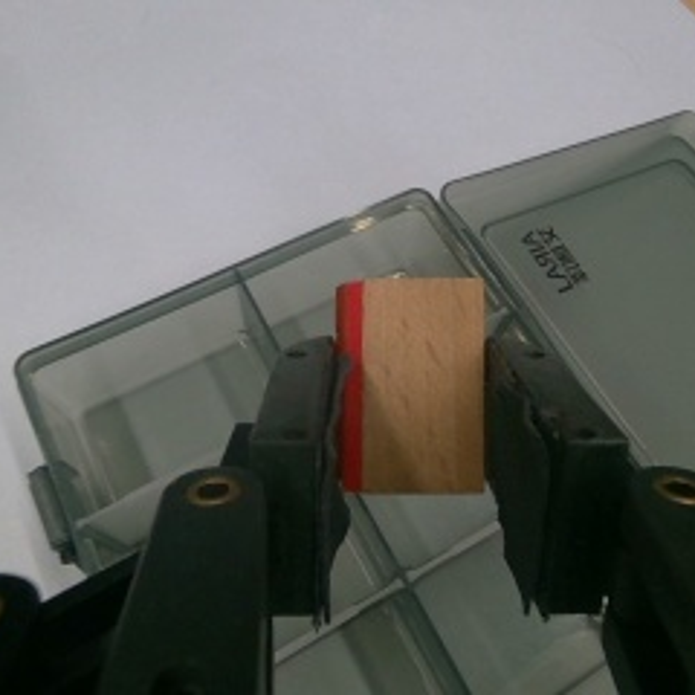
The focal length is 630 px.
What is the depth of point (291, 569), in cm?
7.4
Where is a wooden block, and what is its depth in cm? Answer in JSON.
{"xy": [424, 421], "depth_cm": 9.3}
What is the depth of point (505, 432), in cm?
8.7
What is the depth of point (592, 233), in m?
0.229
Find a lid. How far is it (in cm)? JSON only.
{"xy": [681, 334], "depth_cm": 22.0}
